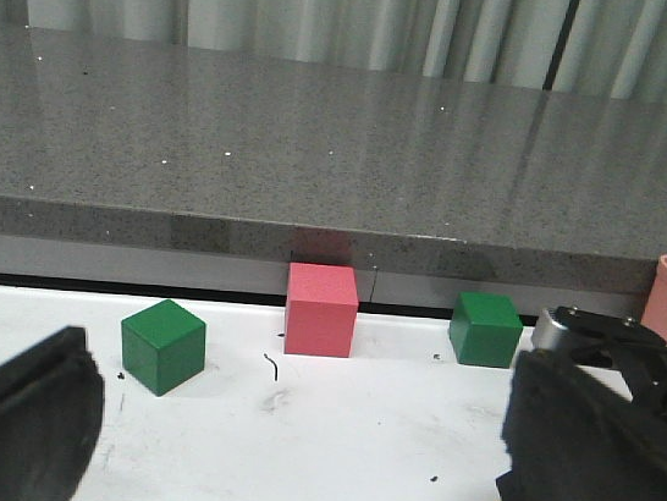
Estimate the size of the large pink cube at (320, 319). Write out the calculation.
True size ≈ 8.1 cm
Edge pixels: (318, 354), (324, 265)
Size in the image = √((324 − 318)² + (354 − 265)²) = 89 px
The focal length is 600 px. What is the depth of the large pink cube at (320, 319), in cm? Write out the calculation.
Depth = focal length × true size ÷ size in the image = 600 × 8.1 ÷ 89 = 54.6 cm
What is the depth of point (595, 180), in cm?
74.8
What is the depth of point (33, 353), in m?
0.086
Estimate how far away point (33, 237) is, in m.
0.556
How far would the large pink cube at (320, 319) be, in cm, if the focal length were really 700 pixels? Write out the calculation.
Depth = focal length × true size ÷ size in the image = 700 × 8.1 ÷ 89 = 63.7 cm
